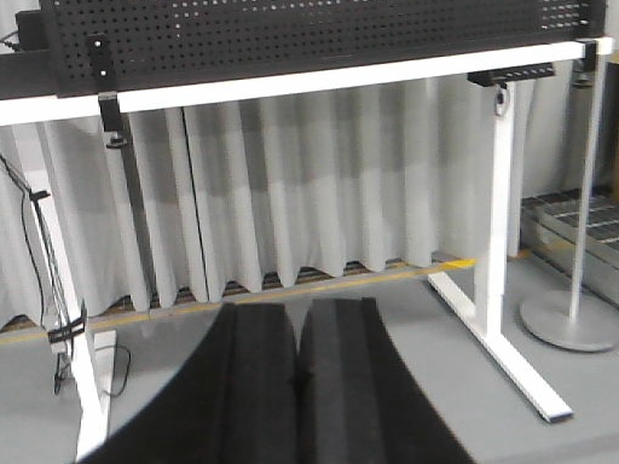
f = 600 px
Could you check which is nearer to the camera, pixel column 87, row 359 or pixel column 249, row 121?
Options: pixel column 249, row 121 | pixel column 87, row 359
pixel column 87, row 359
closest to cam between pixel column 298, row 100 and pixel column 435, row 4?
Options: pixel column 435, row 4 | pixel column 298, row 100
pixel column 435, row 4
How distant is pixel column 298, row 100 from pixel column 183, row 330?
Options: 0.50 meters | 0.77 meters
0.77 meters
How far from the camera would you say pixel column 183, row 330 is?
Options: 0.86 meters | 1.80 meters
1.80 meters
